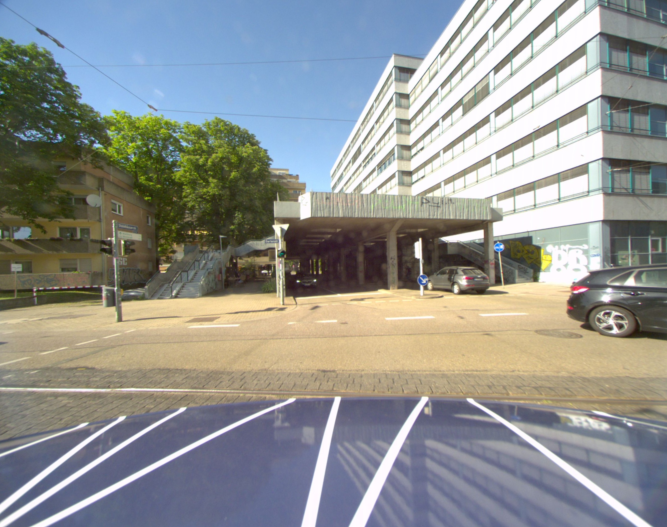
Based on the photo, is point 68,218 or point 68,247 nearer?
point 68,218

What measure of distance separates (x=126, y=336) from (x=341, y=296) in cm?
1099

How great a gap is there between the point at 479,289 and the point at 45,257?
1293 inches

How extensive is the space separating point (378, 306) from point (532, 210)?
662 inches

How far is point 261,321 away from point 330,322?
274 centimetres

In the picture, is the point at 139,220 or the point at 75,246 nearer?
the point at 75,246

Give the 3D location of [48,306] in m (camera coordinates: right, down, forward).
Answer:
(-16.83, 2.58, 15.62)

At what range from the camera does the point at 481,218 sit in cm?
1713

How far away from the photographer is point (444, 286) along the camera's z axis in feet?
49.9

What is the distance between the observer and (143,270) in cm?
2945

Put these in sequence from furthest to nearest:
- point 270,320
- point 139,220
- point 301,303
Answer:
point 139,220, point 301,303, point 270,320

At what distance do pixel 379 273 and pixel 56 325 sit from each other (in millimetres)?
36662

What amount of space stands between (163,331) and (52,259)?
2321 cm

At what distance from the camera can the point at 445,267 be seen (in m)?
30.4

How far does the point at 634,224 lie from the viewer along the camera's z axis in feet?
52.7

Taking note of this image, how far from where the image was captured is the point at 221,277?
22.3 meters

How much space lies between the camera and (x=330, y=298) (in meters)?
15.5

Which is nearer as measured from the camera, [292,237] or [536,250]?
[536,250]

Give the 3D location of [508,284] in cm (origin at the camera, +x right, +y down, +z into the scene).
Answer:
(1351, 158, 1950)

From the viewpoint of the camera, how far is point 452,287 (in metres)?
14.5

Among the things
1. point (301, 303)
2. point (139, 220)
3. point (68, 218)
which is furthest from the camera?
point (139, 220)

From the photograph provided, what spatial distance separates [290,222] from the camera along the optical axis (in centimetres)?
1658

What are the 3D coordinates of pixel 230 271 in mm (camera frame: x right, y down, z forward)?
(-10474, 827, 26593)
